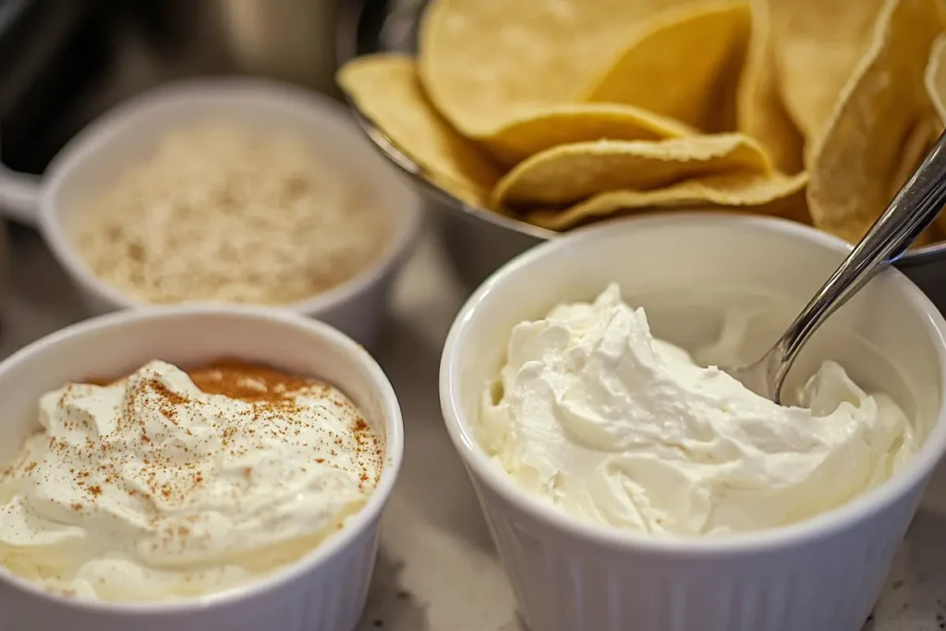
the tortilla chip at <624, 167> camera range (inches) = 14.1
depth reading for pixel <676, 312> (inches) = 14.6
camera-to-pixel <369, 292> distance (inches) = 15.8
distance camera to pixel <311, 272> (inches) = 16.3
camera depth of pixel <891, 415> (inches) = 13.1
